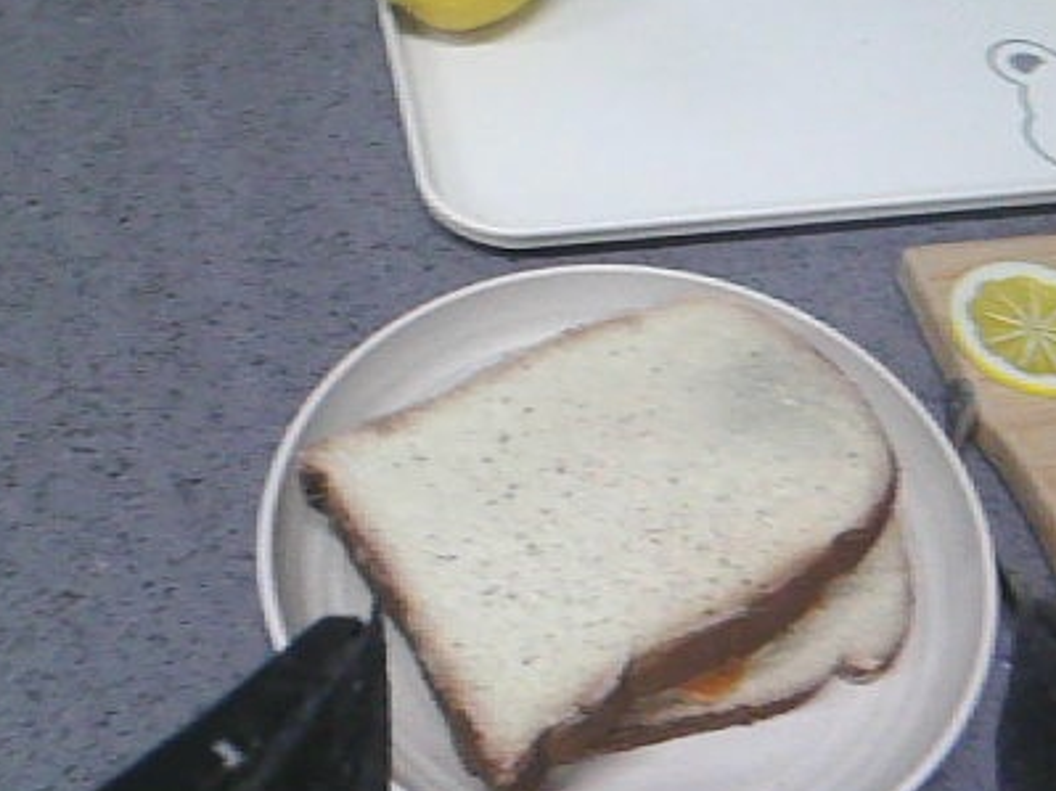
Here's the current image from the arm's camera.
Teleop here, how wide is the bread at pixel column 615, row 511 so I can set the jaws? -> Around 13.9 cm.
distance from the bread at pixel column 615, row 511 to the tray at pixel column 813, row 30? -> Around 31.7 cm.
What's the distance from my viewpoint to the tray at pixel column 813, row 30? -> Around 57.3 cm.
